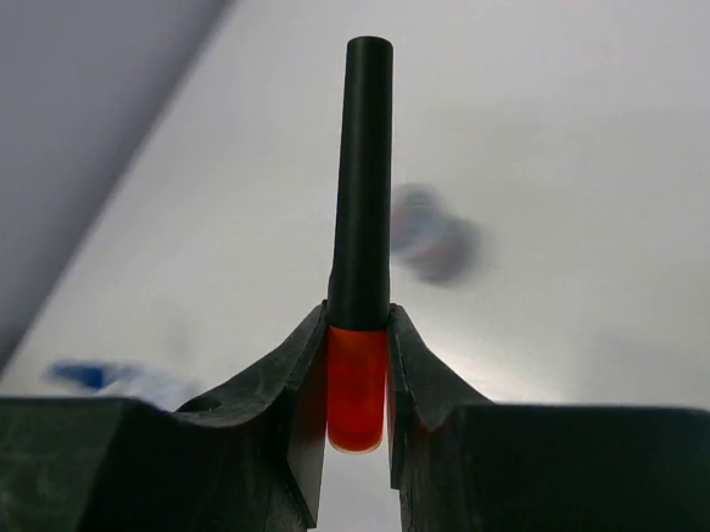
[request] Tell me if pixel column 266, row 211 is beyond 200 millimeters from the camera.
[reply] yes
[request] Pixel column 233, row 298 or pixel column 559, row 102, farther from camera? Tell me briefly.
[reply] Pixel column 233, row 298.
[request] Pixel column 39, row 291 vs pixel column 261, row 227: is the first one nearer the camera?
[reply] no
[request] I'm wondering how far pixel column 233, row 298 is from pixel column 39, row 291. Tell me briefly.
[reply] The distance is about 417 millimeters.
